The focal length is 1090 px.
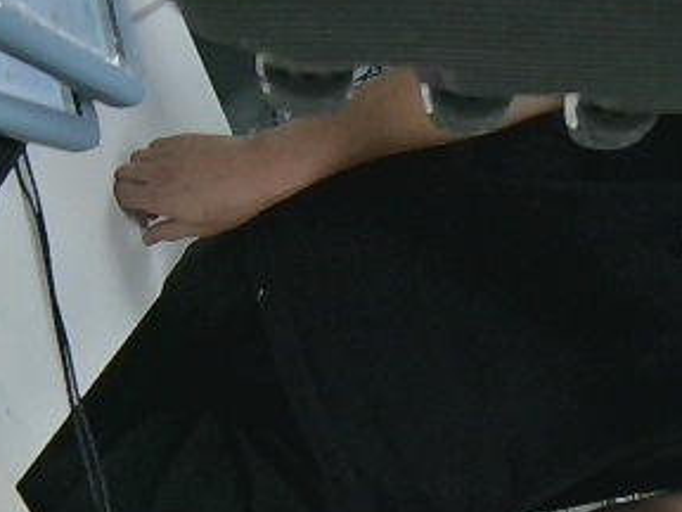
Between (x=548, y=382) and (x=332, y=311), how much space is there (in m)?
0.188

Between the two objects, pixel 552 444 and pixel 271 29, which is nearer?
pixel 271 29

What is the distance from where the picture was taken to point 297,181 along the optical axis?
0.941 meters

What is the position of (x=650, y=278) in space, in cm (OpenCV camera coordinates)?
(25.0, 1.7, 86.7)

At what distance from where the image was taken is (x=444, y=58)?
4.04 inches

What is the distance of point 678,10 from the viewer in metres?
0.092

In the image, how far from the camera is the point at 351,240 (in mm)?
924

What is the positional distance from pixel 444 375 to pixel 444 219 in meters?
0.130

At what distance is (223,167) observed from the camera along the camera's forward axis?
3.092 ft

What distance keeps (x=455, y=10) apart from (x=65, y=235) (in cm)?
81.3

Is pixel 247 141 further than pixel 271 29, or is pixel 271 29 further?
pixel 247 141

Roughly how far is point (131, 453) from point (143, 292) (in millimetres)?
135

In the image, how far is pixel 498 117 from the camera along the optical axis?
143 mm

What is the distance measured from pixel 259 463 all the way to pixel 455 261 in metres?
0.237

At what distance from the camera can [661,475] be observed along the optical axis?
2.872 feet

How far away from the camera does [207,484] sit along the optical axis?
3.039 ft

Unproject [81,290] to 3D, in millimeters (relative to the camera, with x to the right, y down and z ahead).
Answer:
(-196, 28, 878)

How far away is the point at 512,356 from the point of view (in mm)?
886

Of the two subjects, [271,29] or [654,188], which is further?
[654,188]

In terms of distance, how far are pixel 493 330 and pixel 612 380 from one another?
0.346 ft

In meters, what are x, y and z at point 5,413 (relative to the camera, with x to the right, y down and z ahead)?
(-0.215, 0.104, 0.745)
